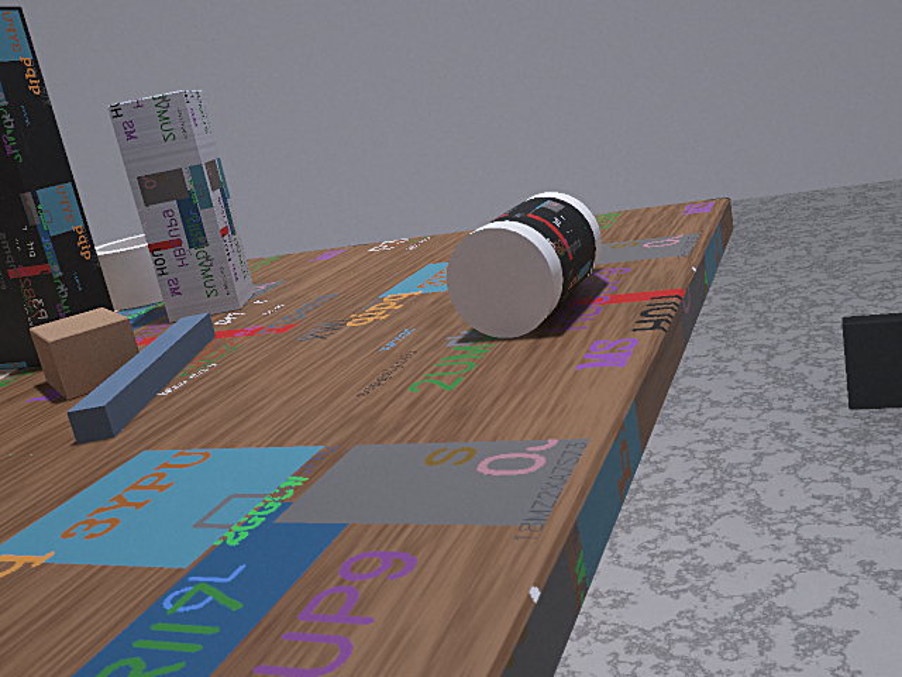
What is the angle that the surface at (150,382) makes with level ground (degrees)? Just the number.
90
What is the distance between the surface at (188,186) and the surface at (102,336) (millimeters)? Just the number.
163
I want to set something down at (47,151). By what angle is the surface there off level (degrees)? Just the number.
90
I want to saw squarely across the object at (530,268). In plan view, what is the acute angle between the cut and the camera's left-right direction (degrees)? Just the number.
27
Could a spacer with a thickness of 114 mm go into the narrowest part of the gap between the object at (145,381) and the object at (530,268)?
Yep
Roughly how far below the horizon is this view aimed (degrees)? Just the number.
16
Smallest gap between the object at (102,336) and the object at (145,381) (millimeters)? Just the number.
4
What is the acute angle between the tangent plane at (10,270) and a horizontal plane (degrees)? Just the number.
90
